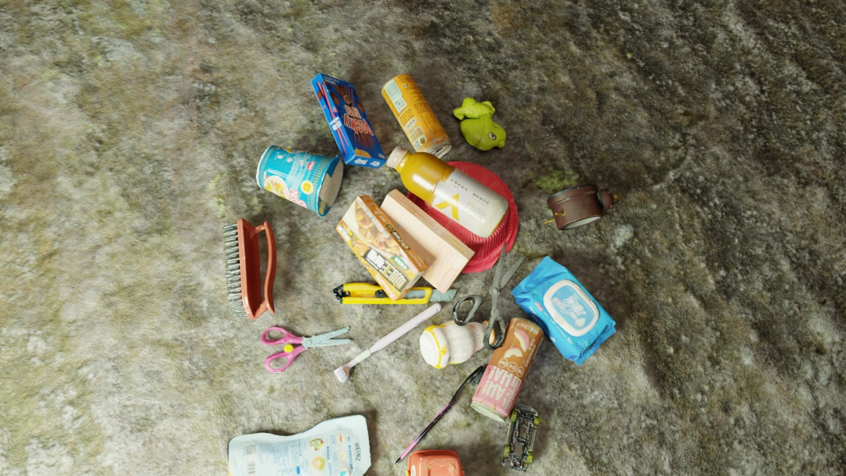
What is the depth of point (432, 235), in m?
0.910
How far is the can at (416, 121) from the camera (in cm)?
100.6
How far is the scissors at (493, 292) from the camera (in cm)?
90.3
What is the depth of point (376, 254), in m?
0.898
